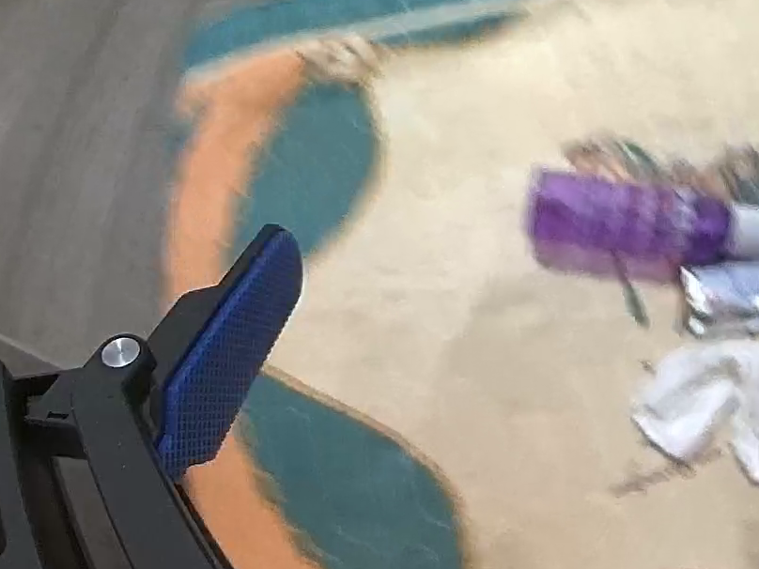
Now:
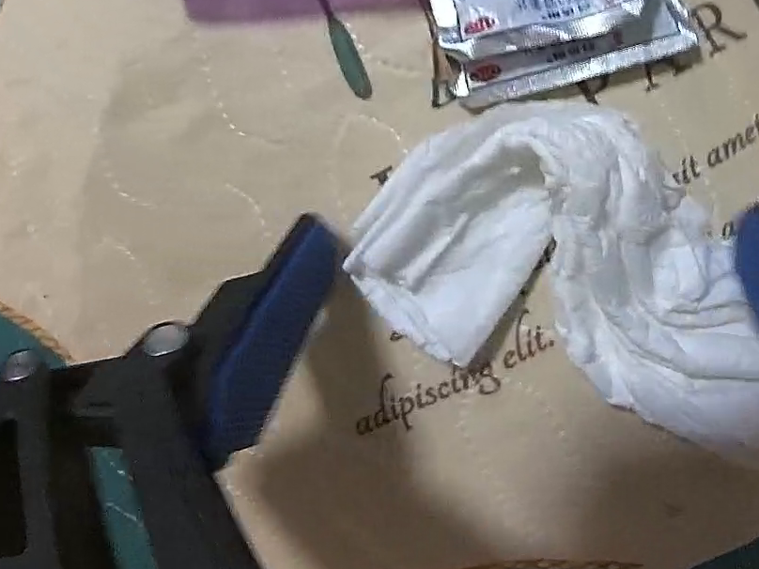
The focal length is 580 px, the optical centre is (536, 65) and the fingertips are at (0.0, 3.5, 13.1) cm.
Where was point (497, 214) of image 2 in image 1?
[710, 388]
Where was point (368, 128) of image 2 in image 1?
[641, 339]
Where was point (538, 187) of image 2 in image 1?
[732, 377]
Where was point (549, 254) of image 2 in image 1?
[734, 408]
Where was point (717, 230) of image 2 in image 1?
out of view
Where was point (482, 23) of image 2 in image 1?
[712, 296]
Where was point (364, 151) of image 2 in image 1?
[638, 350]
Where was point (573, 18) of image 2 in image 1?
[754, 298]
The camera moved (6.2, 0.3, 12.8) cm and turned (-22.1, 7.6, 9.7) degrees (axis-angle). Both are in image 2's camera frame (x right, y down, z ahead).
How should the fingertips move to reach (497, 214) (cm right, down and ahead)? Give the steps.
Same point in image 1: (710, 388)
Lens distortion: too large to triangulate
Depth by eye ≈ 11.2 cm
Right of the camera = (x - centre x) * depth / focal length = (497 - 536) * 11.2 / 580 = -0.8 cm
Down from the camera = (y - centre y) * depth / focal length = (214 - 65) * 11.2 / 580 = 2.9 cm
Offset = (right, down, depth) - fingertips = (-0.8, 2.9, 11.2) - (0.0, 3.5, 13.1) = (-0.8, -0.6, -1.9) cm
Would closing now pinch that exact spot? yes
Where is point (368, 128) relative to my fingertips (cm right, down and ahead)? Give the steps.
Same point in image 1: (641, 339)
Lens distortion: too large to triangulate
Depth by eye ≈ 12.5 cm
Right of the camera = (x - centre x) * depth / focal length = (368 - 536) * 12.5 / 580 = -3.6 cm
Down from the camera = (y - centre y) * depth / focal length = (128 - 65) * 12.5 / 580 = 1.4 cm
Offset = (right, down, depth) - fingertips = (-3.6, 1.4, 12.5) - (0.0, 3.5, 13.1) = (-3.6, -2.1, -0.6) cm
Would closing now pinch that exact spot? no
